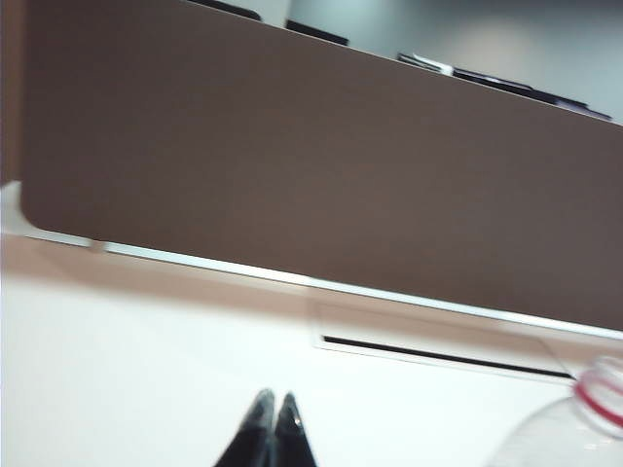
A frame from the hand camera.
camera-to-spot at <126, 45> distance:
52 cm
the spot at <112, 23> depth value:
51 cm
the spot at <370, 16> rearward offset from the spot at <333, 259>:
192 cm
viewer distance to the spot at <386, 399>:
49 cm
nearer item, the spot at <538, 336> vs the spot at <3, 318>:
the spot at <3, 318>
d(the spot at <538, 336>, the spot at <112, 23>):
76 cm
